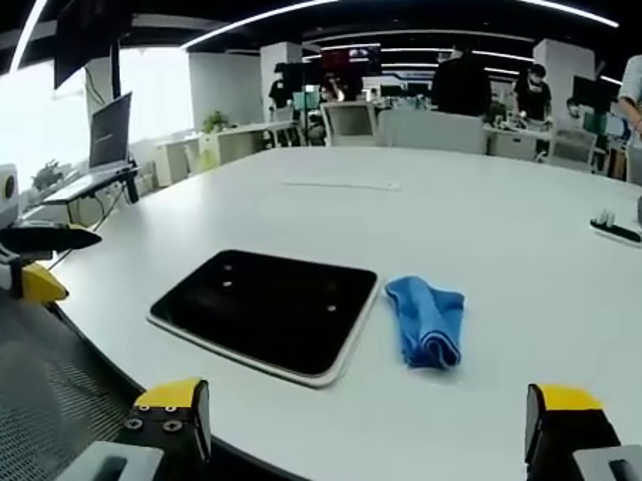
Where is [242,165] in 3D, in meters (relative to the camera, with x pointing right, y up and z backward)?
(-0.299, 0.282, -1.085)

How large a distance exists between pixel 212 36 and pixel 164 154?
8.564 feet

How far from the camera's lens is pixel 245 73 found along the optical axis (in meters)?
5.76

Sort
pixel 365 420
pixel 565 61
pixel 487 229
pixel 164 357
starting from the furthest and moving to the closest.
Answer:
pixel 565 61 > pixel 487 229 > pixel 164 357 > pixel 365 420

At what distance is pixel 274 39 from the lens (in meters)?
5.33

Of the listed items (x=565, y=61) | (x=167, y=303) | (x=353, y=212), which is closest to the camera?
(x=167, y=303)

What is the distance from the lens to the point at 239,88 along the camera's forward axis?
568.1 cm

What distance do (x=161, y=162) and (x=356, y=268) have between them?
15.808ft

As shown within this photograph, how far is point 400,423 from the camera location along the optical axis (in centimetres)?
16.6

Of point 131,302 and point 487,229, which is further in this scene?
point 487,229

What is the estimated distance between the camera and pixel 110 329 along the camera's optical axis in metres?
0.28

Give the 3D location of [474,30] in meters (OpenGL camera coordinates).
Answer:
(2.799, 4.121, -4.153)

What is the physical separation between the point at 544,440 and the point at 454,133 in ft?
4.05

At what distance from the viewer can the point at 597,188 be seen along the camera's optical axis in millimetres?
629

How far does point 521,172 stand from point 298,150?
915mm

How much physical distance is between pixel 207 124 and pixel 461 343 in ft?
15.36

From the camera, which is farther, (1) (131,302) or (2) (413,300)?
(1) (131,302)

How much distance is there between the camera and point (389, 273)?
33.3 cm

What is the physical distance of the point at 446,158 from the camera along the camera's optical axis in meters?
0.95

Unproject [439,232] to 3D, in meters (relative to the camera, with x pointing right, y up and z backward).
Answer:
(0.174, 0.012, -0.419)

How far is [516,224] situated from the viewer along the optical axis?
0.43 m

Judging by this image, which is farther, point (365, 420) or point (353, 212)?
point (353, 212)

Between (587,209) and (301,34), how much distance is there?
6498 millimetres
